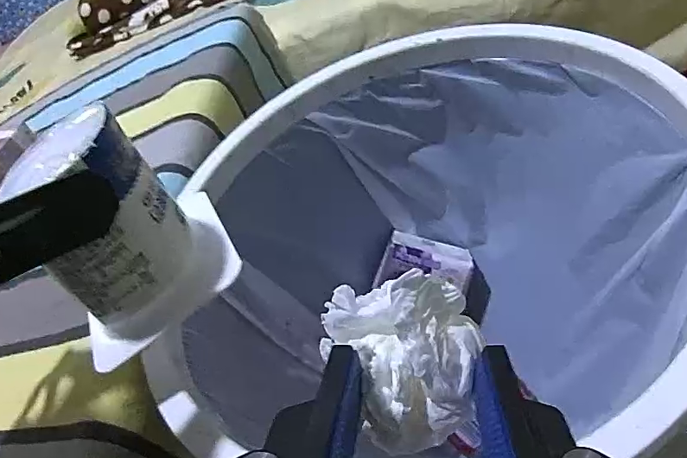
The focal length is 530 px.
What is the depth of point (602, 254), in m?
0.244
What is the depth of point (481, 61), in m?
0.268
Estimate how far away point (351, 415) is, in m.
0.101
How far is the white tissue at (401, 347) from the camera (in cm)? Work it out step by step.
Physical size ~ 4.1 cm
Edges: (376, 289), (443, 441)
Size in pixels = sqrt((443 - 376)**2 + (441 - 289)**2) = 166 px
Distance from the camera = focal length * physical size / size in pixels = 530 * 4.1 / 166 = 13.1 cm
